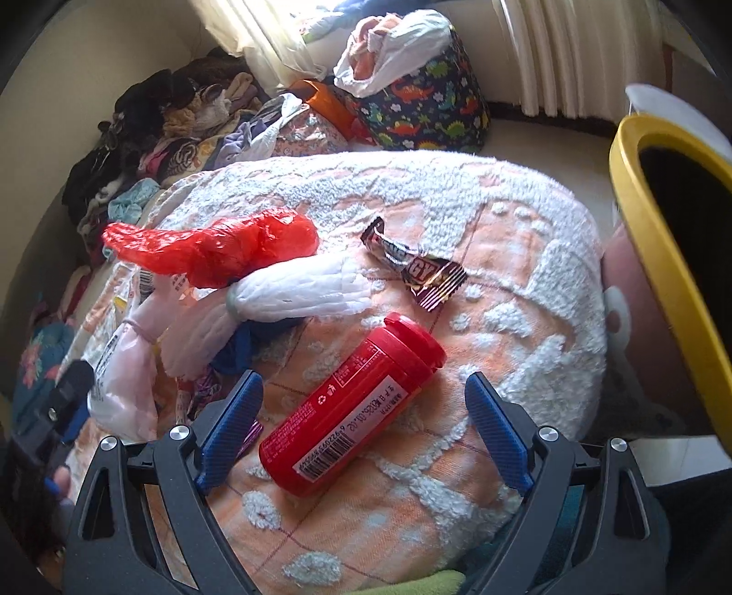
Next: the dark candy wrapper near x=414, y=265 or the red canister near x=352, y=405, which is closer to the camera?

the red canister

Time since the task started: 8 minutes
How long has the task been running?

The task has been running for 8 minutes.

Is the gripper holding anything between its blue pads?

No, it doesn't appear to be holding anything

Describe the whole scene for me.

A red canister, a candy wrapper and some plastic bags lie on an orange and white fabric cover in a room. Behind them are a heap of clothes, a stuffed bag with a dinosaur print and light curtains. A container with a yellow rim stands on the right.

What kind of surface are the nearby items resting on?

A soft, patterned fabric cover

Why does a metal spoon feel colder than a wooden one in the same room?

Metal conducts heat away from your hand faster than wood does.

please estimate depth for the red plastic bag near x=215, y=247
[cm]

roughly 13.5 centimeters

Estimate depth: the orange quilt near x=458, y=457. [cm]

roughly 10.4 centimeters

